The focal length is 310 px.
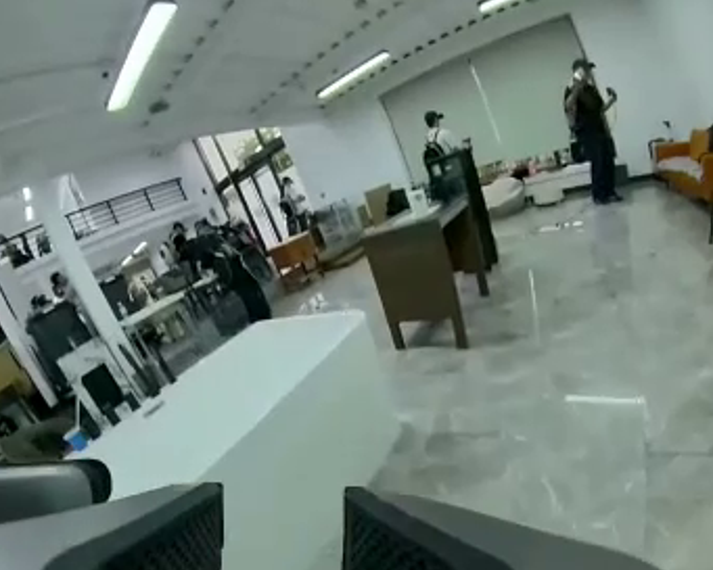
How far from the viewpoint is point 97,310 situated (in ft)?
9.03

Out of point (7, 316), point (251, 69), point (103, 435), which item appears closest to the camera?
point (103, 435)

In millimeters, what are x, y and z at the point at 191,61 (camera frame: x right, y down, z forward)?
(-1488, -2307, 2614)

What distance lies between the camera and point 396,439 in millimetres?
1287

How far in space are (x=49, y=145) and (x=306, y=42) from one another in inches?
124.06

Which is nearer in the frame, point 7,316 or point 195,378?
point 195,378

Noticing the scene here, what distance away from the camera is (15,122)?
1.69m

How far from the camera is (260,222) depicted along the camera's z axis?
16.520 ft

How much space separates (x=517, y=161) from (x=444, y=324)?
13.585ft

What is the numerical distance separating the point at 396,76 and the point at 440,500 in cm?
579.9

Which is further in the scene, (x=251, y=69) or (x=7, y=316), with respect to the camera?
(x=251, y=69)

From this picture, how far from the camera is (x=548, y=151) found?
4730 mm

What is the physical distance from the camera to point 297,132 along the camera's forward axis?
560.0 cm

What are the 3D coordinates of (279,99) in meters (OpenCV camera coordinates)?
(-1.049, -2.872, 4.513)

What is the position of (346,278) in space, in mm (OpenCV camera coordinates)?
(-138, -89, 4392)

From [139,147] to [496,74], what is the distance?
5.16 m

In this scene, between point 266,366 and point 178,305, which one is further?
point 178,305

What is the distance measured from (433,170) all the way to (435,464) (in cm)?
238.6

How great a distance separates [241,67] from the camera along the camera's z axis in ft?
10.80

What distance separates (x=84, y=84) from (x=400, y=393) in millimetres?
3539

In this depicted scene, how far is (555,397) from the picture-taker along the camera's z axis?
4.054ft

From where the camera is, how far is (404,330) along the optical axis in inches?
89.93

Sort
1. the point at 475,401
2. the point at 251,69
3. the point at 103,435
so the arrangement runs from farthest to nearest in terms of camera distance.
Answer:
1. the point at 251,69
2. the point at 475,401
3. the point at 103,435
